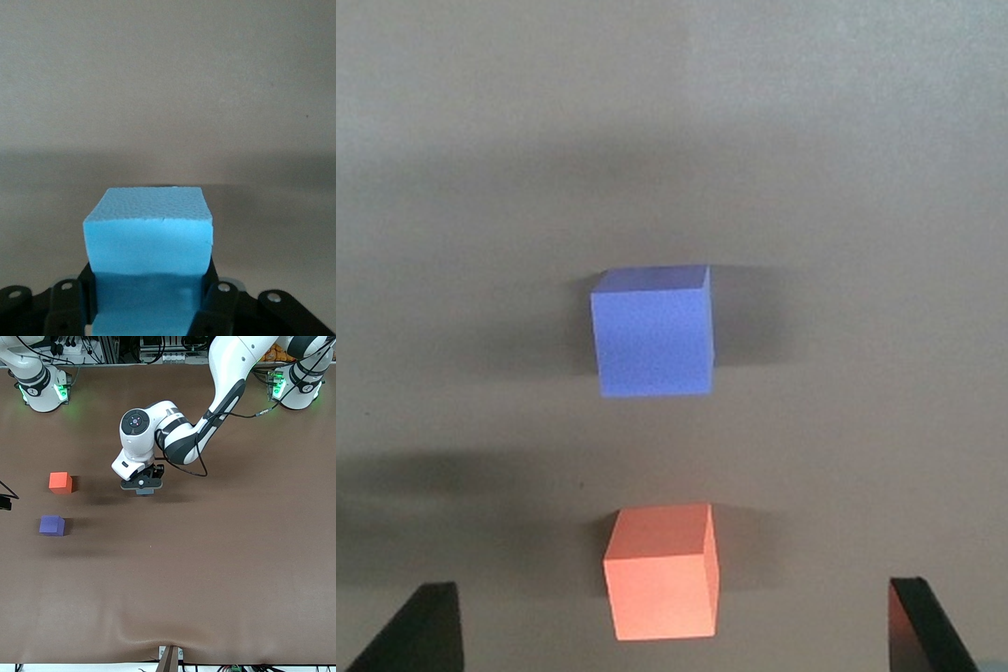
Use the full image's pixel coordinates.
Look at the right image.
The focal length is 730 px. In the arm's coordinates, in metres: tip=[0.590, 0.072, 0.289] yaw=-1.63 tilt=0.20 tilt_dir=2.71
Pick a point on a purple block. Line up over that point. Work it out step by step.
Purple block: at (654, 330)
Going straight down, the gripper lands at: (735, 284)
Gap right in the image: about -0.040 m
Gap up in the image: about -0.011 m
Image right, in the arm's axes = (cos(yaw), sin(yaw)) = (cos(-1.63), sin(-1.63)) = (-0.059, -0.998)
Image up, in the arm's axes = (-sin(yaw), cos(yaw)) = (0.998, -0.059)
Move = gap right * image right + gap up * image up = -0.040 * (-0.059, -0.998) + (-0.011) * (0.998, -0.059) = (-0.009, 0.041) m
Target = tip + move = (0.590, 0.072) + (-0.009, 0.041) = (0.581, 0.113) m
Distance to move = sqrt((-0.009)^2 + 0.041^2) = 0.042 m
Lined up already (within 0.02 m)? 0.042 >= 0.02, so no
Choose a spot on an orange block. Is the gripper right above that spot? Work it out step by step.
Orange block: at (661, 573)
Going straight down, the gripper lands at: (735, 284)
Gap right in the image: about -0.042 m
Gap up in the image: about -0.167 m
Image right, in the arm's axes = (cos(yaw), sin(yaw)) = (cos(-1.63), sin(-1.63)) = (-0.059, -0.998)
Image up, in the arm's axes = (-sin(yaw), cos(yaw)) = (0.998, -0.059)
Move = gap right * image right + gap up * image up = -0.042 * (-0.059, -0.998) + (-0.167) * (0.998, -0.059) = (-0.164, 0.052) m
Target = tip + move = (0.590, 0.072) + (-0.164, 0.052) = (0.426, 0.124) m
Distance to move = sqrt((-0.164)^2 + 0.052^2) = 0.172 m
Lined up (within 0.02 m)? 0.172 >= 0.02, so no
